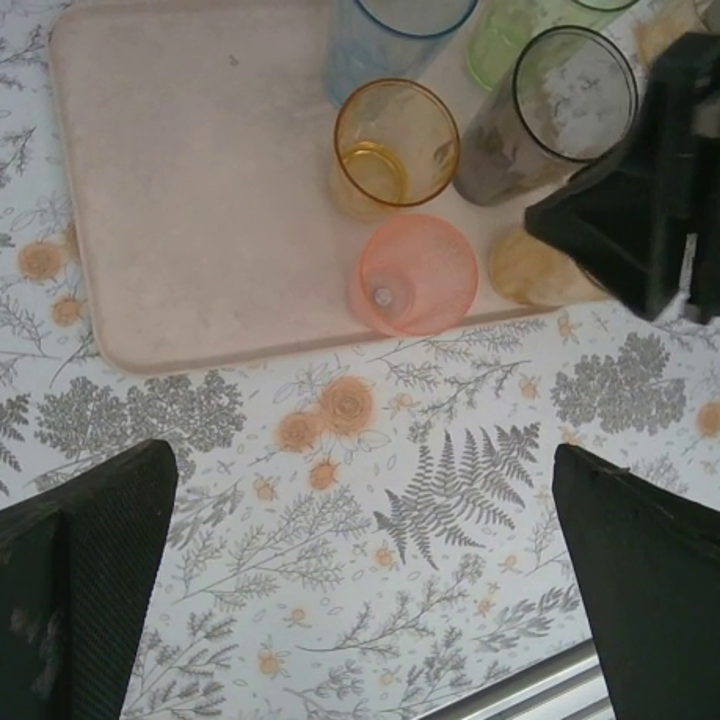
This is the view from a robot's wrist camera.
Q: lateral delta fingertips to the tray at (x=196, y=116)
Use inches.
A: 4.9 inches left
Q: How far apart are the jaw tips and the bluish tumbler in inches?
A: 11.5 inches
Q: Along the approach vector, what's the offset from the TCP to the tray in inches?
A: 14.0 inches
